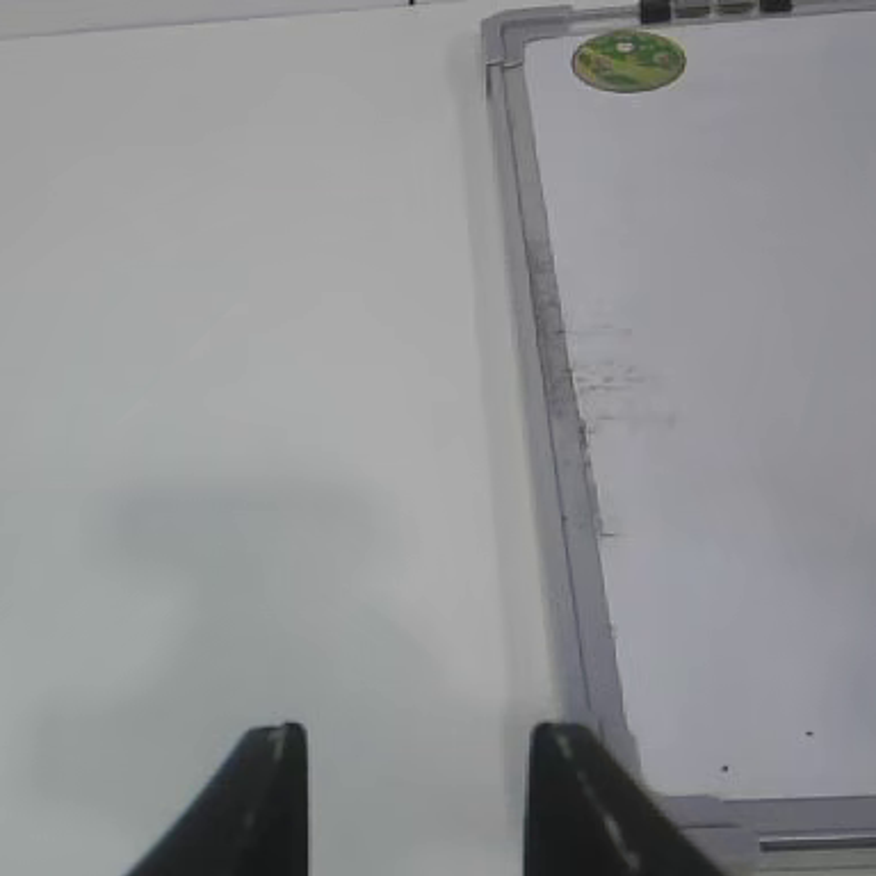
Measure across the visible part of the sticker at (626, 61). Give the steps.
Real size: about 5.4 cm
Edge pixels: (573, 61), (685, 61)
Apparent size = 685 - 573 = 112 px
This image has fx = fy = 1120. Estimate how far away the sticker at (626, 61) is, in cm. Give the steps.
Depth = focal length * real size / apparent size = 1120 * 5.4 / 112 = 54.0 cm
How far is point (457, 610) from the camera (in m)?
0.377
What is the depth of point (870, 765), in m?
0.324
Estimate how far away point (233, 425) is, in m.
0.440
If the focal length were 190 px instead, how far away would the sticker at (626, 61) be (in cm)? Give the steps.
Depth = focal length * real size / apparent size = 190 * 5.4 / 112 = 9.2 cm
